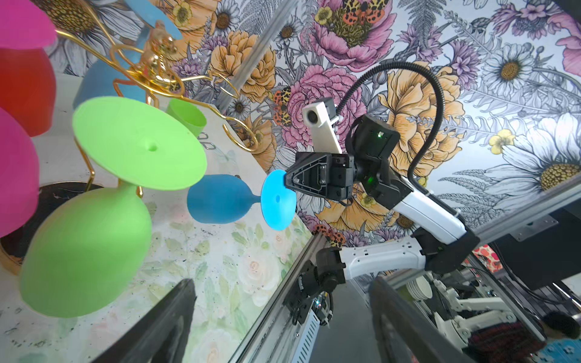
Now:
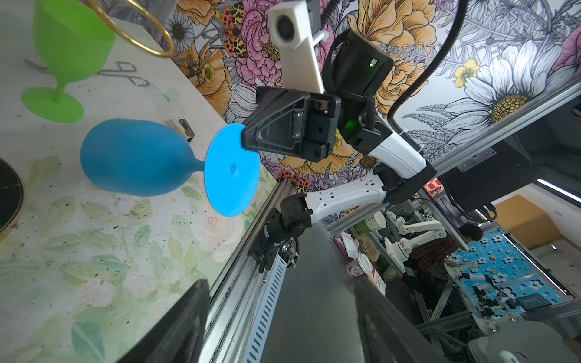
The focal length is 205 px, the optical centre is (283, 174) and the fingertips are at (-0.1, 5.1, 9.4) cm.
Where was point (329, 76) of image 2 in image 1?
[350, 144]
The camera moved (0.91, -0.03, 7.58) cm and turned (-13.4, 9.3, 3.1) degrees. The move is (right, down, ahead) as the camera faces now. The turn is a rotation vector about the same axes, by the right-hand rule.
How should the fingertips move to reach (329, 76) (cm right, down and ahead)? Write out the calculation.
Same point in image 1: (350, 144)
Lens distortion: small, but non-square pixels can throw off triangulation
Depth ~ 27.7 cm
Right of the camera ~ 6.3 cm
Down from the camera ~ -12.4 cm
Offset = (right, down, depth) - fingertips = (6.3, -12.4, 27.7) - (-0.1, 5.1, 9.4) = (6.4, -17.5, 18.3) cm
Would closing now pinch that exact spot? no
